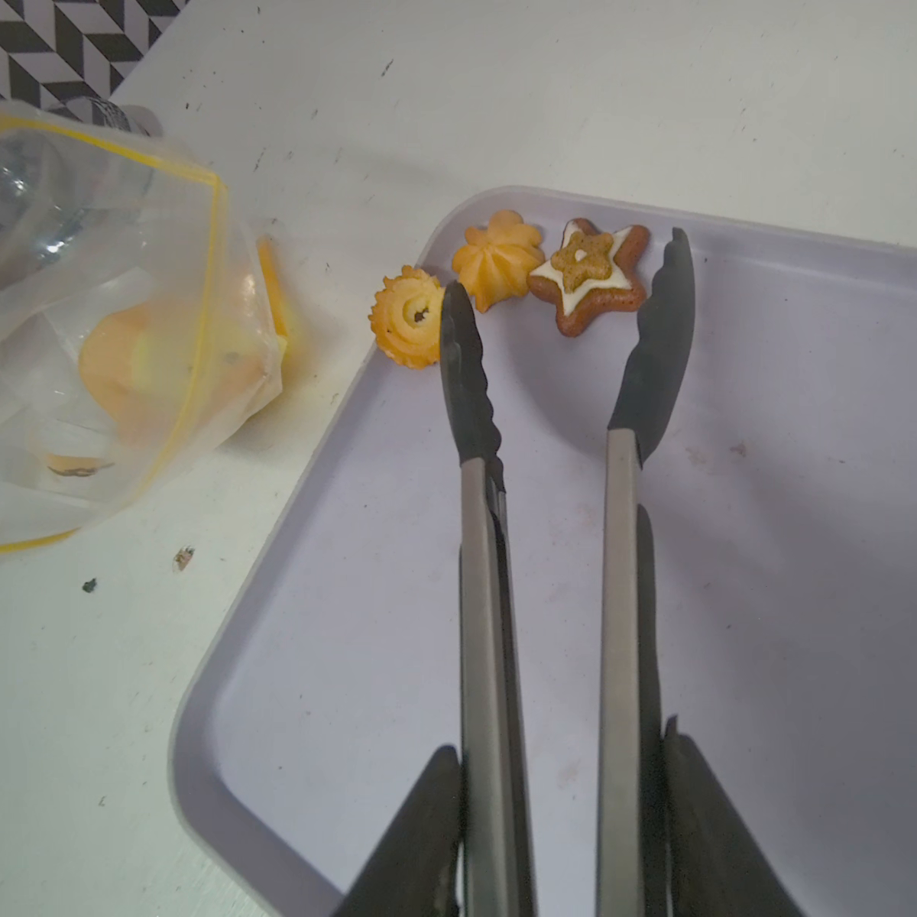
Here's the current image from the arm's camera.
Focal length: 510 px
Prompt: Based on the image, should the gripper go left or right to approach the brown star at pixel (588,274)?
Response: right

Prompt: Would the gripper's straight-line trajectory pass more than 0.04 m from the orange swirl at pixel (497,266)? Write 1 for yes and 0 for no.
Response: 1

